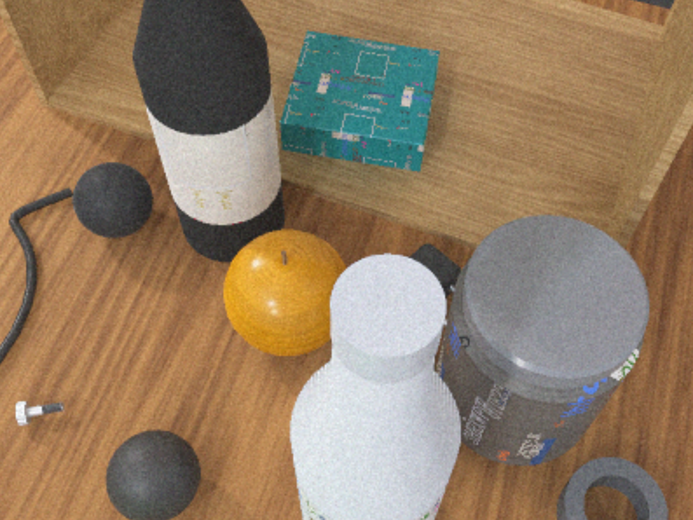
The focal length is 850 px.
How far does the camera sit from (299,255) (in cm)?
42.5

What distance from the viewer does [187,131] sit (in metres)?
0.393

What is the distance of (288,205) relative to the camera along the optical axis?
1.685ft

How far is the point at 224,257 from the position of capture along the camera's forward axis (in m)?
0.488

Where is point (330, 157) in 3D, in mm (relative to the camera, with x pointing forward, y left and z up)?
(524, 9, 63)

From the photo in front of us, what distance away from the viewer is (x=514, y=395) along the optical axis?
35.6cm

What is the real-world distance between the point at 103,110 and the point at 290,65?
12.2cm

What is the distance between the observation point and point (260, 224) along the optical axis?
47.1 centimetres

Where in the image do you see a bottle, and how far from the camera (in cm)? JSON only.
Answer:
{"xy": [376, 424], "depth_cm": 25.2}

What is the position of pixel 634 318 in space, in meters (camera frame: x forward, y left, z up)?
(0.349, -0.121, -0.025)

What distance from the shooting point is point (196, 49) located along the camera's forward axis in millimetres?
359

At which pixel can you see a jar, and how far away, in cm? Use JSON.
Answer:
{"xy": [540, 335], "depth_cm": 34.5}

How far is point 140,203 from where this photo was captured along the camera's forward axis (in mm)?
477
